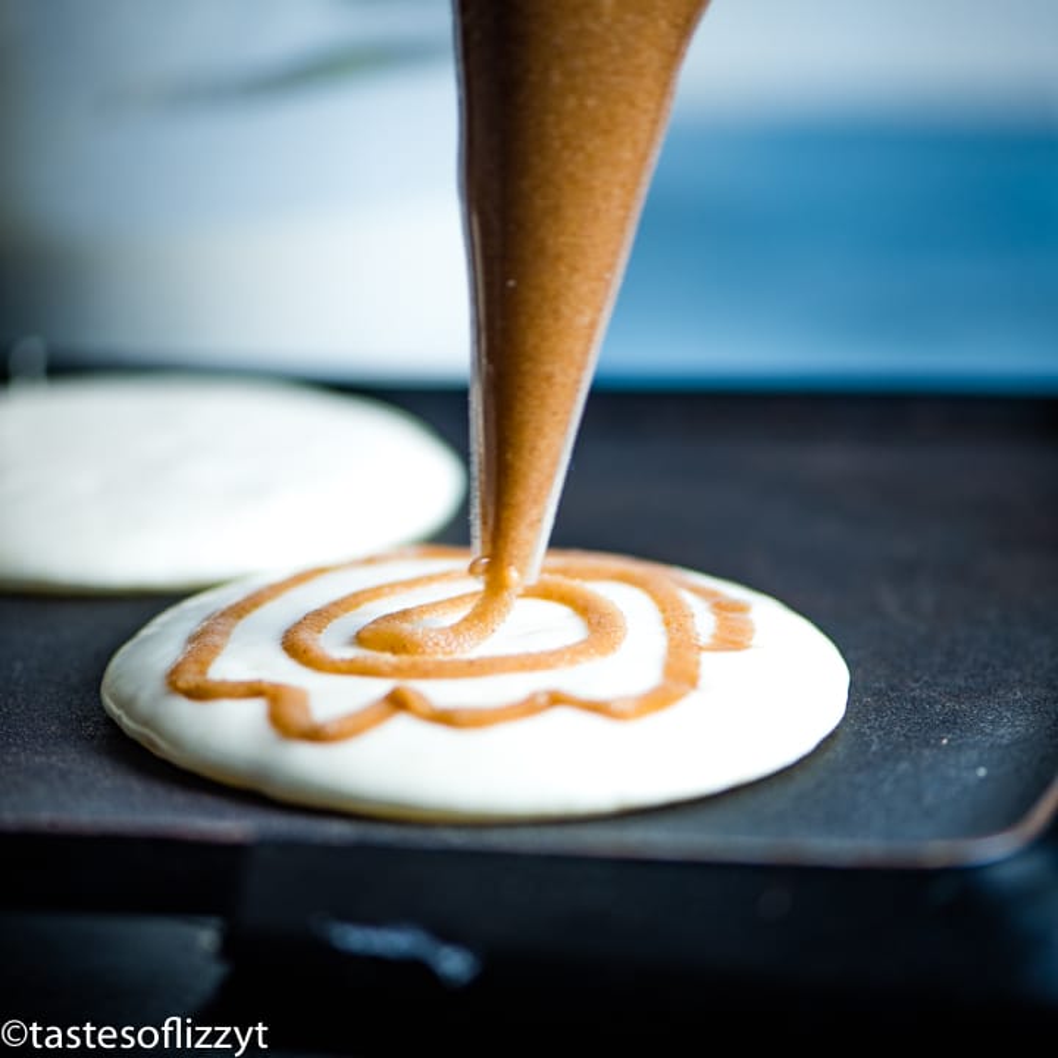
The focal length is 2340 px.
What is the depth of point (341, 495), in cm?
48.5
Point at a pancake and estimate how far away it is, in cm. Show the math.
Position in the image: (491, 707)
Edge pixels: (103, 689), (844, 689)
Size in the image = 844 − 103 = 741 px
Actual size ≈ 11.4 cm
Distance from the camera = focal length × actual size ÷ size in the image = 2340 × 11.4 ÷ 741 = 36.0 cm
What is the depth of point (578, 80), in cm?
33.1
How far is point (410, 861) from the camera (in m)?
0.33
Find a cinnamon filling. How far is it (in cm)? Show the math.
Position in the image: (472, 619)
Edge pixels: (168, 676), (750, 619)
Size in the image = √((750 − 168)² + (676 − 619)²) = 585 px
Actual size ≈ 9.2 cm
Distance from the camera = focal length × actual size ÷ size in the image = 2340 × 9.2 ÷ 585 = 36.8 cm
